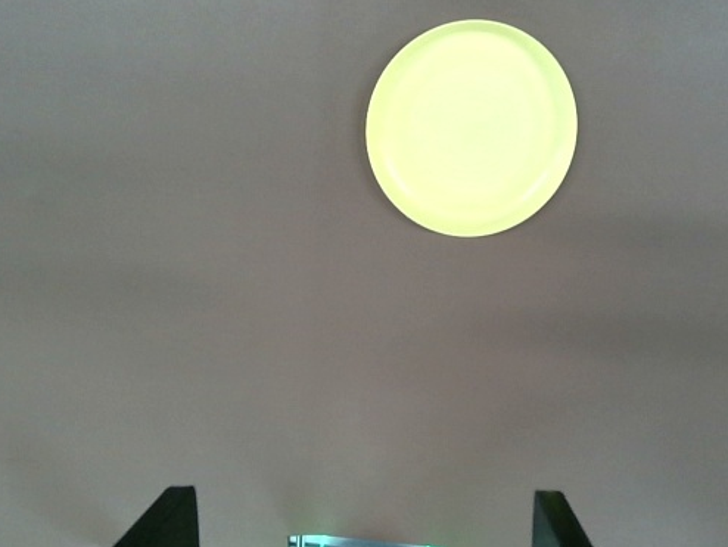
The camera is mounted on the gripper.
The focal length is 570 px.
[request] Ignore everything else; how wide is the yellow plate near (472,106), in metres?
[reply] 0.186 m
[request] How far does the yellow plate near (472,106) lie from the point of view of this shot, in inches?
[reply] 19.9 in
